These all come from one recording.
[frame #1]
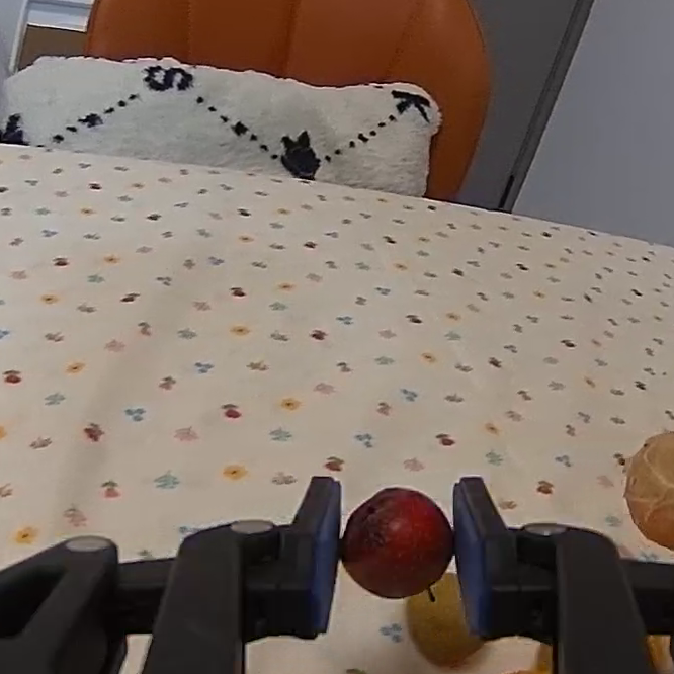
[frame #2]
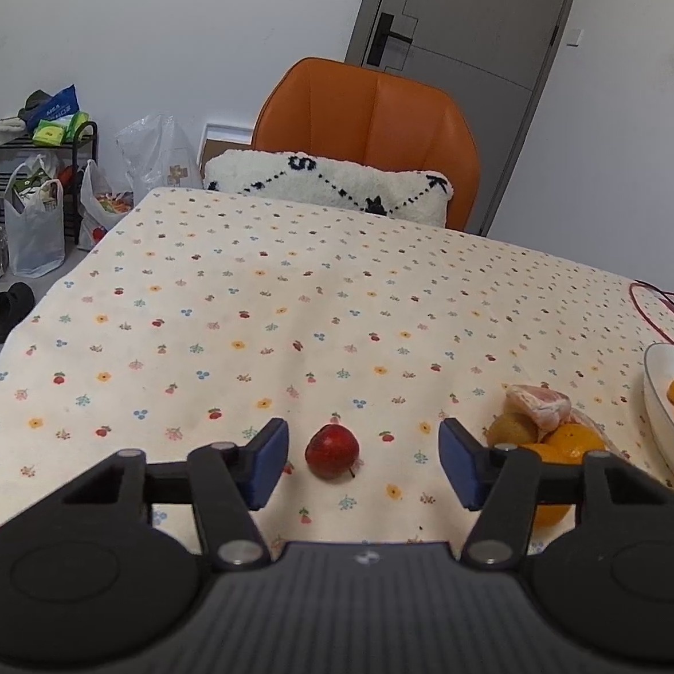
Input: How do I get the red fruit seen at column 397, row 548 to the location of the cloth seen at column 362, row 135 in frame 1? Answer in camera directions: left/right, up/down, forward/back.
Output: Left 1.6 inches, then up 9.4 inches, then forward 26.6 inches.
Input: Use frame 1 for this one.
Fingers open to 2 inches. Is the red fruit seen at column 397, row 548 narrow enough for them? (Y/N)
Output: Y.
